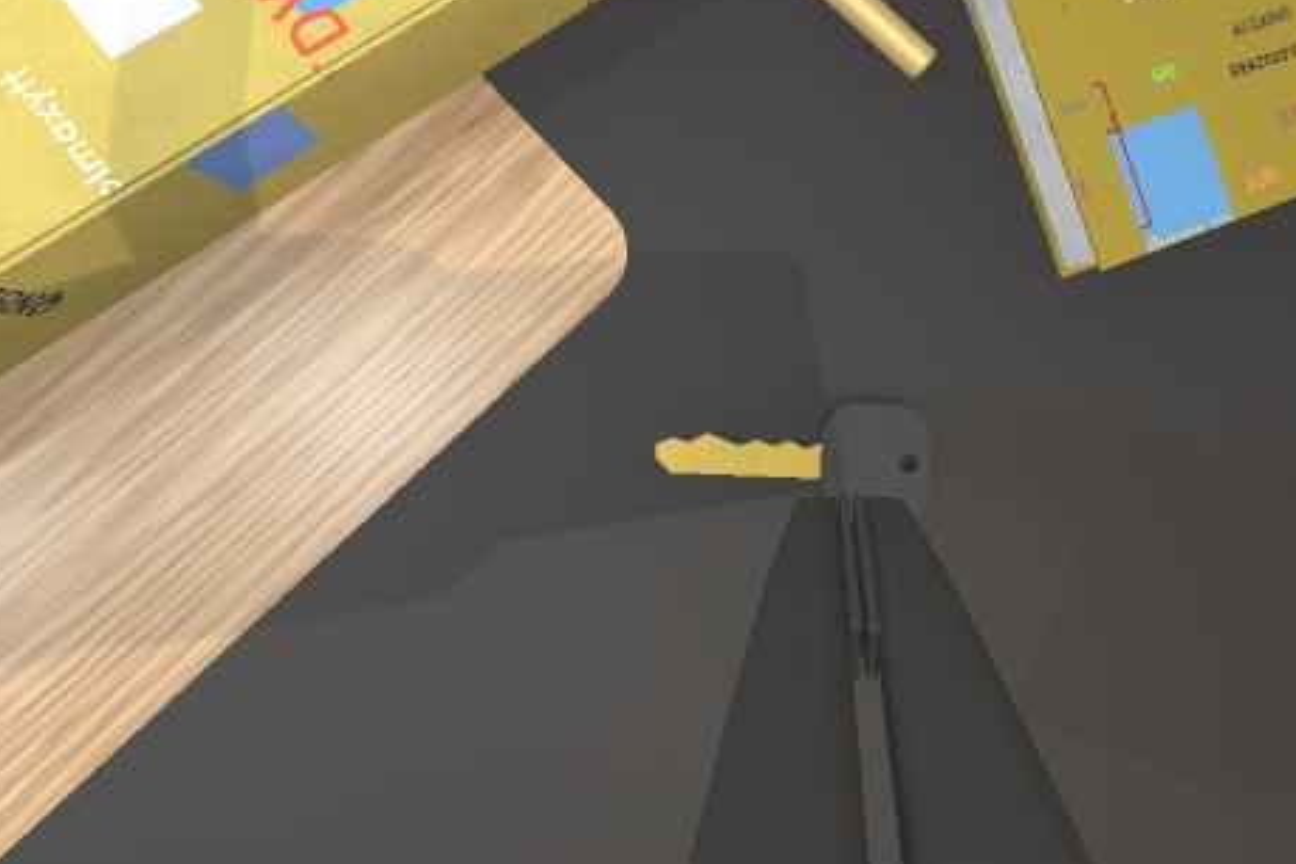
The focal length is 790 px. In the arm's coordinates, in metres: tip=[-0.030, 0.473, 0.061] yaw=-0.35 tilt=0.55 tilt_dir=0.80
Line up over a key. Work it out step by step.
Key: pixel (834, 458)
Where the gripper would land: (792, 483)
Offset right in the picture ≈ 0.007 m
Offset up in the picture ≈ 0.006 m
Picture right, in the arm's axes = (cos(yaw), sin(yaw)) = (cos(-0.35), sin(-0.35)) = (0.939, -0.343)
Picture up, in the arm's axes = (-sin(yaw), cos(yaw)) = (0.343, 0.939)
Move = offset right × picture right + offset up × picture up = 0.007 × (0.939, -0.343) + 0.006 × (0.343, 0.939) = (0.009, 0.003) m
Target = tip + move = (-0.030, 0.473) + (0.009, 0.003) = (-0.021, 0.476) m
Distance to move = √(0.009² + 0.003²) = 0.009 m
Lined up before the move (within 0.02 m)? 0.009 < 0.02, so yes
